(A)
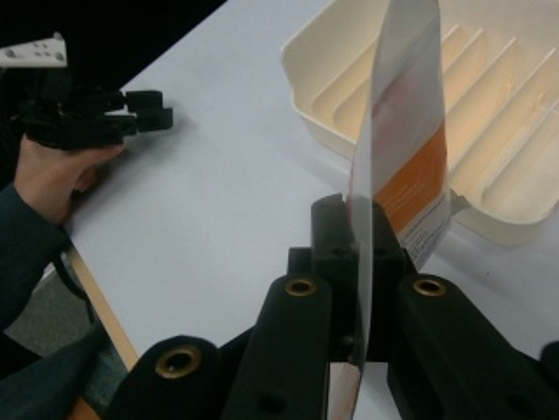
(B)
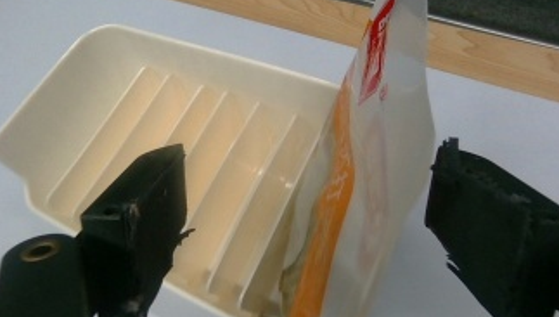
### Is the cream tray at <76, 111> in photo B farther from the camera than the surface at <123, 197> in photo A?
no

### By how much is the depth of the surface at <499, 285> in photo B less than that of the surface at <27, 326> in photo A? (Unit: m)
1.235

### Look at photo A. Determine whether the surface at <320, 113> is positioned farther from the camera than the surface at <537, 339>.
yes

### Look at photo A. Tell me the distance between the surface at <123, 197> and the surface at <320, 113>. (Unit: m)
0.248

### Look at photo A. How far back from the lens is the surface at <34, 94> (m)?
0.373

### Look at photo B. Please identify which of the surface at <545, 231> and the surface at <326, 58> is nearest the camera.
surface at <545, 231>

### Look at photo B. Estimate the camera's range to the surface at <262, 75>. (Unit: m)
0.248

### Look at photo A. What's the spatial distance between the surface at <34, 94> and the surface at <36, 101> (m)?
0.007

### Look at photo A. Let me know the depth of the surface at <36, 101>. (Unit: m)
0.373

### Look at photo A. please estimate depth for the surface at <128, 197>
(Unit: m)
0.432

